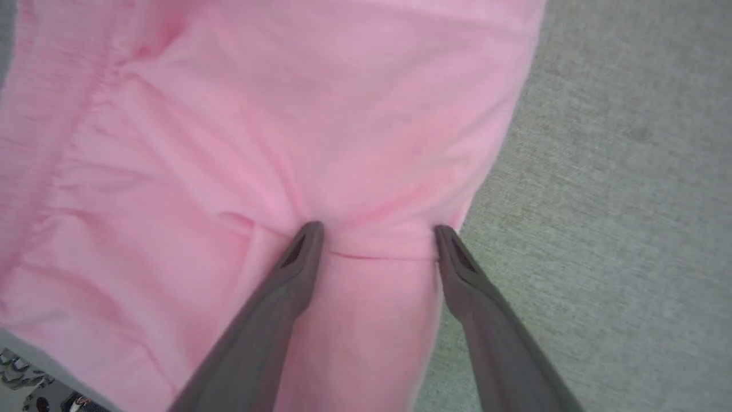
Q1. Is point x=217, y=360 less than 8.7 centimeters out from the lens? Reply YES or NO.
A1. YES.

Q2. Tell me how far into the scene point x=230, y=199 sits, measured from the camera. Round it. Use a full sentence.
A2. In this image, the depth of point x=230, y=199 is roughly 11 centimeters.

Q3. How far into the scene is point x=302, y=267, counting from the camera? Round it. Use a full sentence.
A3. The distance between the lens and point x=302, y=267 is 8 centimeters.

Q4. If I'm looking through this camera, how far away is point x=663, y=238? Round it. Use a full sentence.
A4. The depth of point x=663, y=238 is 9 centimeters.

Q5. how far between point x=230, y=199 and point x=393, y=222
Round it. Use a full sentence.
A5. The 3D distance between point x=230, y=199 and point x=393, y=222 comes to 6 centimeters.

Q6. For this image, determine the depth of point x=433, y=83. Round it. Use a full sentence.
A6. The estimated depth of point x=433, y=83 from the camera is 10 centimeters.

